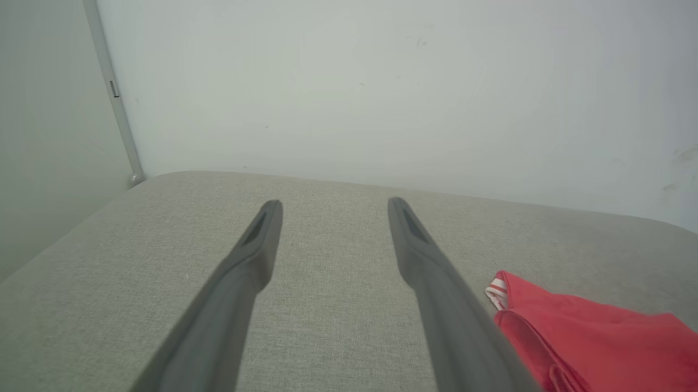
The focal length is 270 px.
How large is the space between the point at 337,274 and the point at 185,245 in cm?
18.5

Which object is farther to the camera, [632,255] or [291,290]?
[632,255]

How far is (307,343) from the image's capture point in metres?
0.229

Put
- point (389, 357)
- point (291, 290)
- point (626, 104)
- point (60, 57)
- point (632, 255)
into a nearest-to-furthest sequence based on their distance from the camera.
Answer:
point (389, 357)
point (291, 290)
point (632, 255)
point (60, 57)
point (626, 104)

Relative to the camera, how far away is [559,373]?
196 millimetres

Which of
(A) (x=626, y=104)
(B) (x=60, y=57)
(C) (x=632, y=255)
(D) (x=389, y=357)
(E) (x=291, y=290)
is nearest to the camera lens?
(D) (x=389, y=357)

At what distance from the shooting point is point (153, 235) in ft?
1.081

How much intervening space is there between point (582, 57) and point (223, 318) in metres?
0.767

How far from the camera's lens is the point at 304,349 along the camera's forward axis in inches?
8.80

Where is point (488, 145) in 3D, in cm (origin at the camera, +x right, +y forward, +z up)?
(33.5, 63.3, 10.1)

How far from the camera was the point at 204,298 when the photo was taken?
0.213ft

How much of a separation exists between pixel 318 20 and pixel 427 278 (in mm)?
585

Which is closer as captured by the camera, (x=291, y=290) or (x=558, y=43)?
(x=291, y=290)

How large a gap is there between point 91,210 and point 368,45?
0.707 metres

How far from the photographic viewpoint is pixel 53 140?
1.581ft

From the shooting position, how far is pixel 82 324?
0.223 metres

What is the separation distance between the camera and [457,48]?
0.540m

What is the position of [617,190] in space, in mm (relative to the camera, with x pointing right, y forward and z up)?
(715, 679, -8)

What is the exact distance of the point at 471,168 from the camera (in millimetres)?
662

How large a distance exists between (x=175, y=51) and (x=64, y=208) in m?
0.396

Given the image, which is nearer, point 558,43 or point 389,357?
point 389,357

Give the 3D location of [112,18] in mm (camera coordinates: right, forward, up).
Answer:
(-492, 533, 354)

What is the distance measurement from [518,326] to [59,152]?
0.787 m
